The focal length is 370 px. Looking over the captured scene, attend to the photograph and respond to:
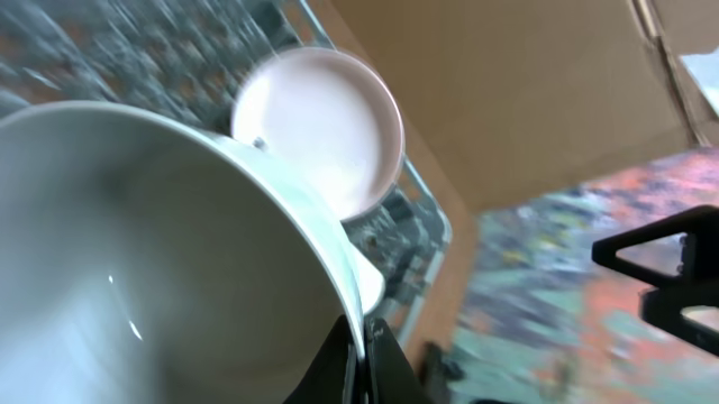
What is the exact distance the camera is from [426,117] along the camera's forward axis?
835 millimetres

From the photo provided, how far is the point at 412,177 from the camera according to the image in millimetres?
572

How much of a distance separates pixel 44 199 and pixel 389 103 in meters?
0.301

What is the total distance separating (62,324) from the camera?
0.400 feet

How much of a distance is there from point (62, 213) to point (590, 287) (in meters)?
1.062

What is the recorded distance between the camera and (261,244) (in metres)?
0.127

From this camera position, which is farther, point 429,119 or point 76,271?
point 429,119

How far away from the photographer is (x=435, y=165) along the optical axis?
0.860 m

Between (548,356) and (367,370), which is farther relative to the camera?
(548,356)

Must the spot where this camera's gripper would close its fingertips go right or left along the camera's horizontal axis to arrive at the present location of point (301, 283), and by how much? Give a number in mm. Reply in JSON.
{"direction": "left", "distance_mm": 19}

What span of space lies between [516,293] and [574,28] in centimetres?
68.0

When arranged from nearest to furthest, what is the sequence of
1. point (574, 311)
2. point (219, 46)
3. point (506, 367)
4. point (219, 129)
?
1. point (219, 129)
2. point (219, 46)
3. point (574, 311)
4. point (506, 367)

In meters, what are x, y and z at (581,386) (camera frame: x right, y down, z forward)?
(0.678, 0.564, 1.109)

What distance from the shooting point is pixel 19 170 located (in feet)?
0.329

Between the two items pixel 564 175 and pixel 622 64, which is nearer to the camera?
pixel 622 64

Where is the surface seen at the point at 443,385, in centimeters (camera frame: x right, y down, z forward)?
(12.6, 27.8, 55.3)

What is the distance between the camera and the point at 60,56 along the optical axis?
0.332 meters

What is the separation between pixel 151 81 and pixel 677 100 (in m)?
0.815

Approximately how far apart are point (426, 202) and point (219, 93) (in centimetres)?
33.4

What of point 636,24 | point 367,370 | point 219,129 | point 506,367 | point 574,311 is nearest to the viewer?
point 367,370

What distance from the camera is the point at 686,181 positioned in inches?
27.34

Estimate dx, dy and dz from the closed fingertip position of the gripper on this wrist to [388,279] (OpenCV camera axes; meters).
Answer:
(0.042, 0.082, 0.456)

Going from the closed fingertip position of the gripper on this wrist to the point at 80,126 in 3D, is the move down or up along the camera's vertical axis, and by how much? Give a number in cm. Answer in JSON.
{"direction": "up", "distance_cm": 5.4}

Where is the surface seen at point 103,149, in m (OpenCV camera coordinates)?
(-0.075, -0.016, 0.106)

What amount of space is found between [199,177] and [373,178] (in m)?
0.296

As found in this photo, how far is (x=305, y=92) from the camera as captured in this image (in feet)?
1.302

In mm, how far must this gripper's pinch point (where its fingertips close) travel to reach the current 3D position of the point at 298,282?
38
